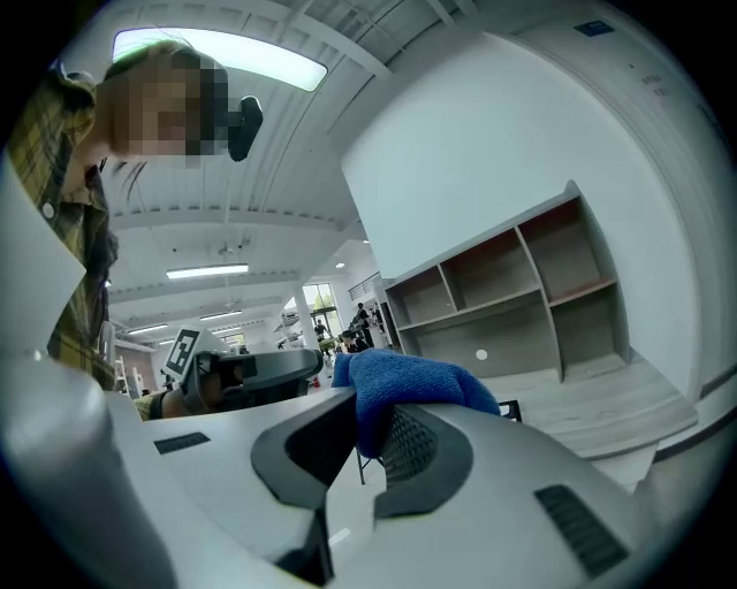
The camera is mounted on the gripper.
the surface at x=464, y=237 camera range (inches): 27.1
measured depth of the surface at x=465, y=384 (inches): 3.4
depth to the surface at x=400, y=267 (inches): 37.8
